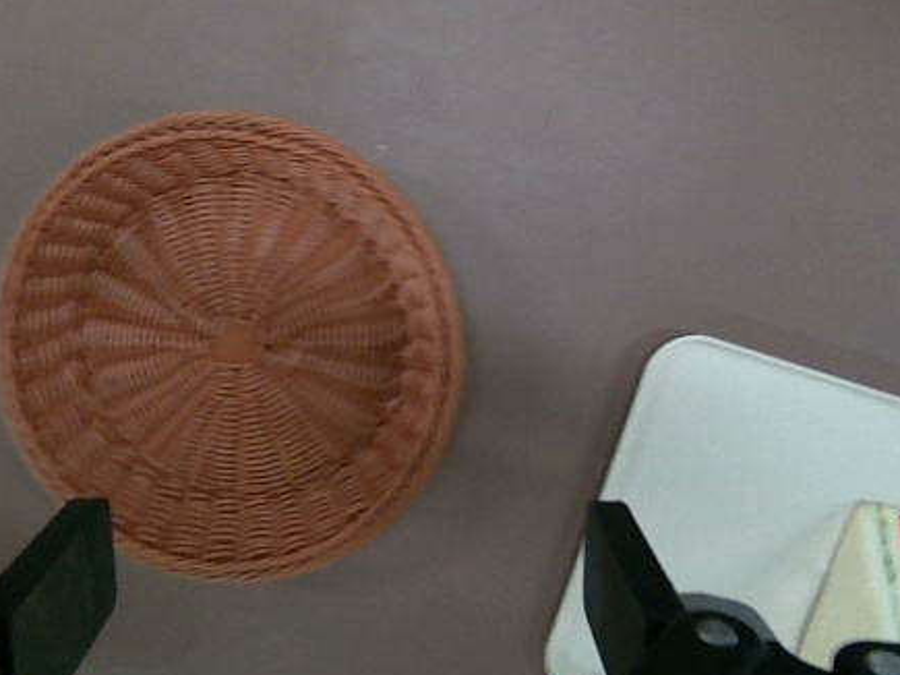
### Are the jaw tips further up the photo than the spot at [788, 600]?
yes

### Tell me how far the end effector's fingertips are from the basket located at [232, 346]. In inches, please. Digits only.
15.0

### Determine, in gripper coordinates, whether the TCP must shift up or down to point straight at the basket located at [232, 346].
down

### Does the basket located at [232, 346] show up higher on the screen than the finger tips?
yes

